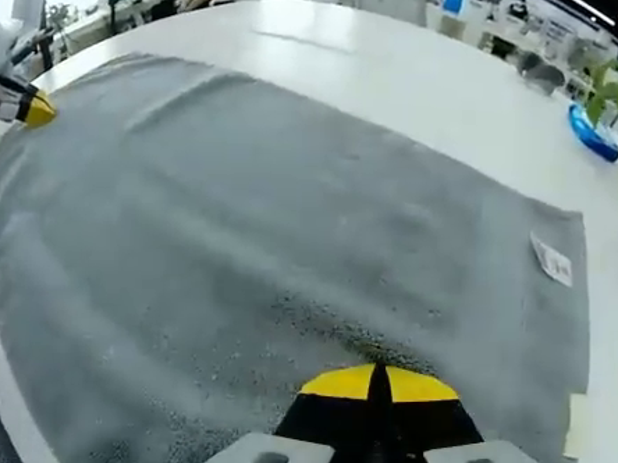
(1) Check which of point <596, 267> and point <569, 173> is farther from the camera.
Solution: Point <569, 173>.
(2) Check which of point <447, 396> and point <348, 88> is farther from the camera.
Solution: Point <348, 88>.
(3) Check which of point <159, 163> and point <386, 235> is farther from the camera.
Solution: Point <159, 163>.
(4) Looking at this photo, what's the depth of point <574, 167>, in m? A rough figure will do.
Solution: 0.26 m.
(5) Length of the straight line joining point <596, 267> and point <447, 396>, in m? A rough figure will do.
Solution: 0.21 m.
